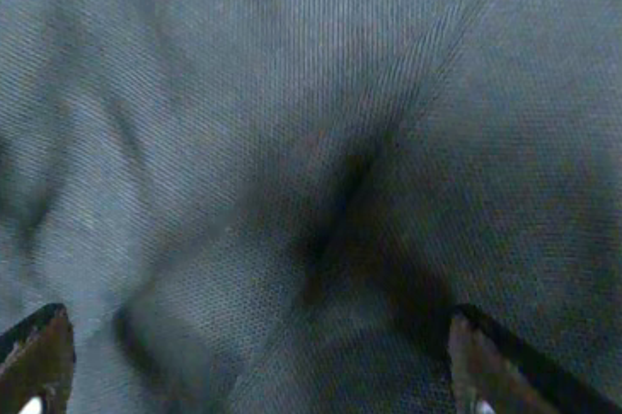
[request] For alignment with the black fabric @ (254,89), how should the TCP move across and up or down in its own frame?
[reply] left: 1 millimetre; up: 34 millimetres
